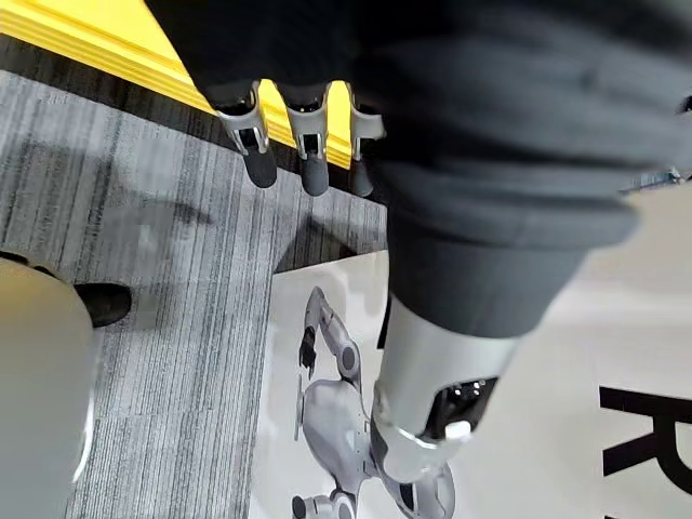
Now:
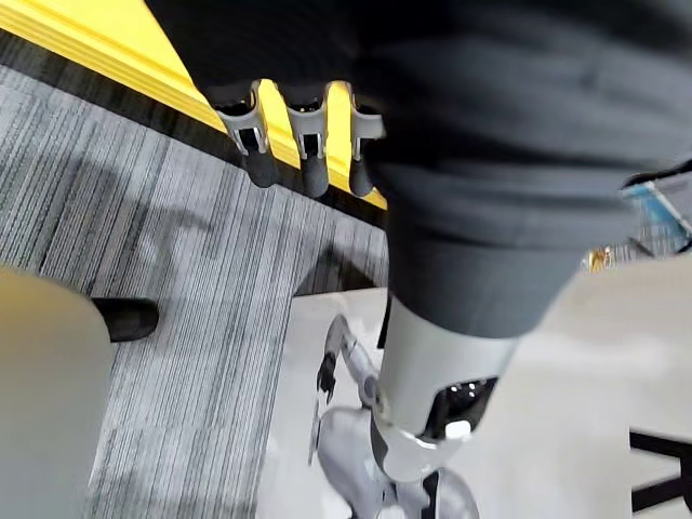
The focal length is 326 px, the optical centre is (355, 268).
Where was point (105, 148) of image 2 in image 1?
[52, 128]
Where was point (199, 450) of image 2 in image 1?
[188, 433]
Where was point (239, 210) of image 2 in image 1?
[207, 185]
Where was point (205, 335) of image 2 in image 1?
[184, 318]
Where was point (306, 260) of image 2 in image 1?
[284, 234]
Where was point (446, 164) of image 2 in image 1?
on the gripper
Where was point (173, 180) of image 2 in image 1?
[131, 157]
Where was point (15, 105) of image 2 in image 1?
out of view
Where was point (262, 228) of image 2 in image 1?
[234, 204]
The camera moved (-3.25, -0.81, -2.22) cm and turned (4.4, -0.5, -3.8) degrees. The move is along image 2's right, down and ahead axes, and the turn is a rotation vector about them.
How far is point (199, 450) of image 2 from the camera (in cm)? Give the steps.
Match in image 1: (188, 433)
Lens distortion: small
With the camera's turn undone = (188, 433) rotated by (-4.4, 0.5, 3.8) degrees = (173, 453)
Disparity in x = 173 - 199 = -26 px
Pixels from centre = 173 - 355 = -182 px
Depth = (focal length × move right - pixels from centre × move ahead) / disparity = (326 × (-3.25) - (-182) × (-2.22)) / (-26) = (-1059.5 - 404.04) / (-26) = -1463.54 / (-26) = 56.3 cm
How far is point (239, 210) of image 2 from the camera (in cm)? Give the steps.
Match in image 1: (207, 185)
Lens distortion: small
With the camera's turn undone = (207, 185) rotated by (-4.4, 0.5, 3.8) degrees = (218, 202)
Disparity in x = 218 - 239 = -21 px
Pixels from centre = 218 - 355 = -137 px
Depth = (focal length × move right - pixels from centre × move ahead) / disparity = (326 × (-3.25) - (-137) × (-2.22)) / (-21) = (-1059.5 - 304.14) / (-21) = -1363.64 / (-21) = 64.9 cm
